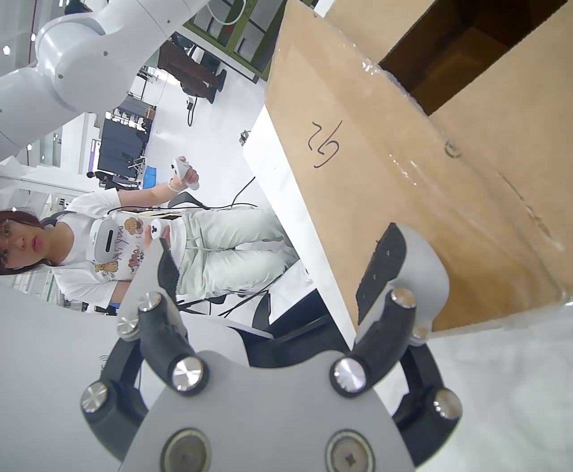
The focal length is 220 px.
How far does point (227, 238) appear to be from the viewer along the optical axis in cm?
88.3

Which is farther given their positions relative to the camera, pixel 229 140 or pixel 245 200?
pixel 229 140

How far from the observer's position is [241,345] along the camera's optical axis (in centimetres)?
39.9

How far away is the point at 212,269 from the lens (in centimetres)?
84.8

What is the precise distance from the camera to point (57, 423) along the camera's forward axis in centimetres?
18.2

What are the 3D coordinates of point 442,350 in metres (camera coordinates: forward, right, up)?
(0.236, 0.196, -0.138)

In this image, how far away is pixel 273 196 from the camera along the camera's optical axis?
21.11 inches

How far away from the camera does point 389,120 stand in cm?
12.8

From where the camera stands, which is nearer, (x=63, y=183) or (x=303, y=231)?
(x=303, y=231)

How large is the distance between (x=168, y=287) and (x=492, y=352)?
31.0cm

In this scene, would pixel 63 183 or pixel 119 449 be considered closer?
pixel 119 449

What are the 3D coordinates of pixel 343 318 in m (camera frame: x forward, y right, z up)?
(0.346, 0.110, -0.141)

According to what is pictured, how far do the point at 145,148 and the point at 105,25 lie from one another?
17.649 feet

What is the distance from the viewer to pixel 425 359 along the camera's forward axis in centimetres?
7.3

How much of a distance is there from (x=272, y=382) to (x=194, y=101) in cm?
406.4

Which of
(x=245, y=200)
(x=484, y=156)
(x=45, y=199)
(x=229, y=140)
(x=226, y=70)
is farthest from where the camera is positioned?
(x=45, y=199)

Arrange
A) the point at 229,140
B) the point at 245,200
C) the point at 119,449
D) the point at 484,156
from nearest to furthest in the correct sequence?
the point at 119,449
the point at 484,156
the point at 245,200
the point at 229,140

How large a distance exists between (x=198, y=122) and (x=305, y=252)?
329.5 cm

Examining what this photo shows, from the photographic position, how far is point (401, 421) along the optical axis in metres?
0.063

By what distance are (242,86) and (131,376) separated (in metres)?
2.596

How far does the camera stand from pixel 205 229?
89.2 cm

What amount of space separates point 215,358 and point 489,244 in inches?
4.73

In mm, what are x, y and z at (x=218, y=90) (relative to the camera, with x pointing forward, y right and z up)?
(2665, -731, 1813)
